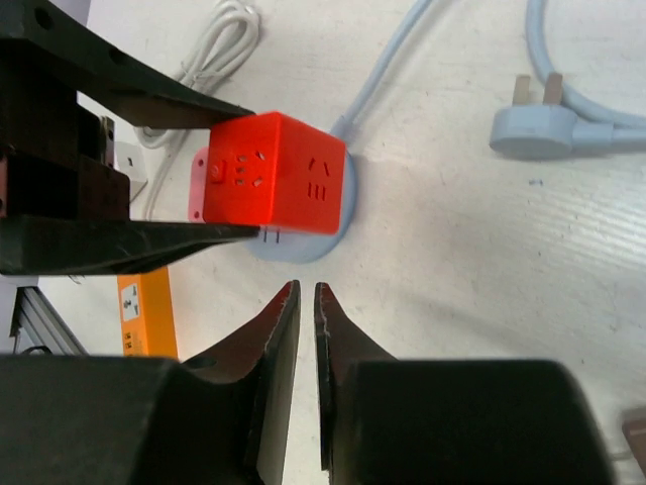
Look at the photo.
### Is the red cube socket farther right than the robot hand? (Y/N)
N

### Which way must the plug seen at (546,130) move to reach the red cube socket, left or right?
left

